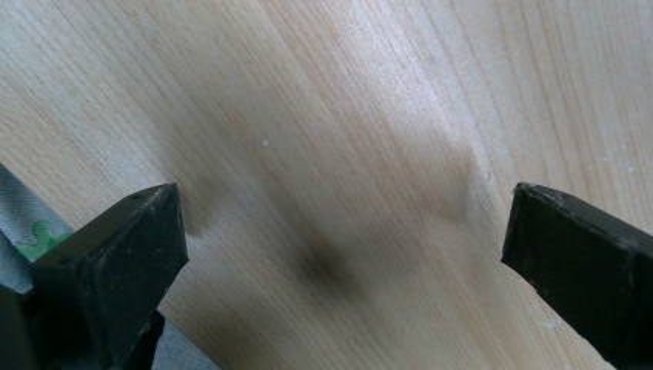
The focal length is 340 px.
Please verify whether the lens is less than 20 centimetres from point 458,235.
yes
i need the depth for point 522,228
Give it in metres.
0.082 metres
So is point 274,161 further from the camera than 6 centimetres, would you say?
yes
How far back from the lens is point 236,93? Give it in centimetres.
9.0 centimetres
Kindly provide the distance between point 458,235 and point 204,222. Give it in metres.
0.081 metres
